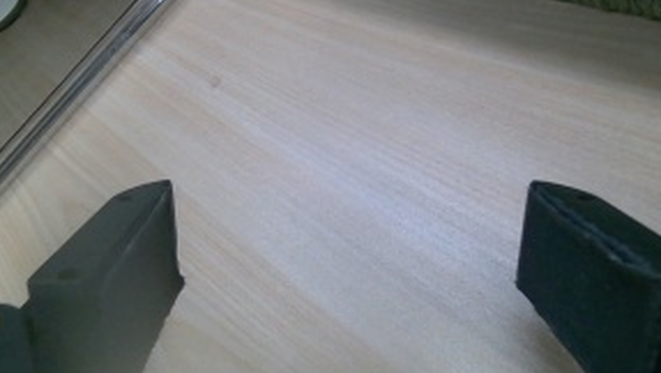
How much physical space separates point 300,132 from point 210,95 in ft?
0.169

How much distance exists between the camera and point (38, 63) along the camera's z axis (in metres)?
0.271

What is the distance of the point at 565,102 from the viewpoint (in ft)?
0.465

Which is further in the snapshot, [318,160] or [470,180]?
[318,160]

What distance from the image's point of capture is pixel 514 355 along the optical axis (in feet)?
0.386

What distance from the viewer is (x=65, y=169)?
0.218 meters

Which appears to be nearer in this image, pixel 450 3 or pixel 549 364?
pixel 549 364

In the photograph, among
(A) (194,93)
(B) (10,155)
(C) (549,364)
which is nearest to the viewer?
(C) (549,364)

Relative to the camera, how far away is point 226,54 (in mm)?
211

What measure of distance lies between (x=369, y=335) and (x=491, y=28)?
104 millimetres

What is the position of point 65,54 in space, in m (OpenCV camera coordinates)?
(-0.145, -0.072, 0.264)

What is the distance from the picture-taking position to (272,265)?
0.505ft

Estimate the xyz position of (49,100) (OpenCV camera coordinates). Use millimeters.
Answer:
(-138, -42, 237)

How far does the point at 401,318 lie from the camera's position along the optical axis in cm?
13.2

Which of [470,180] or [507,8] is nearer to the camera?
[470,180]

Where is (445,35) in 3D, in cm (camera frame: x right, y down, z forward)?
(3.9, -5.1, 16.9)

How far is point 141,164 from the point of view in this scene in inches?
7.86

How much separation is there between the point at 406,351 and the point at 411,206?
40 millimetres

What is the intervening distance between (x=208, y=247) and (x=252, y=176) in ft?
0.094

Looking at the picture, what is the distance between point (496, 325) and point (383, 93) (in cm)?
8.3

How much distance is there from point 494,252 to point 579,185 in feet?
0.090

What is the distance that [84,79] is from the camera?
239 mm

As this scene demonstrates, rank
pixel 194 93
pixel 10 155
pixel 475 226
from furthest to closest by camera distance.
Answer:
1. pixel 10 155
2. pixel 194 93
3. pixel 475 226
